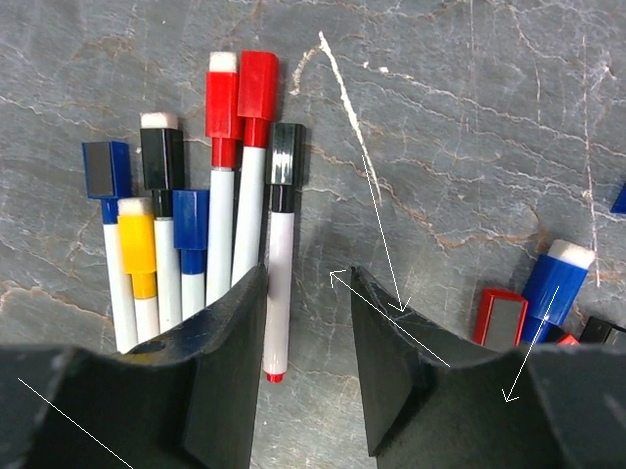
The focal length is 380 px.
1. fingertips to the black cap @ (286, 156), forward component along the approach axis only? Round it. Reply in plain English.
The along-axis distance from the fingertips to the black cap @ (286, 156) works out to 3 centimetres.
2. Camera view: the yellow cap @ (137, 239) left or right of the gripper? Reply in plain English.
With respect to the fingers, the yellow cap @ (137, 239) is located on the left.
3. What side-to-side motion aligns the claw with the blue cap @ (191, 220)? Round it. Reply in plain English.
Taken left-right from the claw, the blue cap @ (191, 220) is located 5 centimetres left.
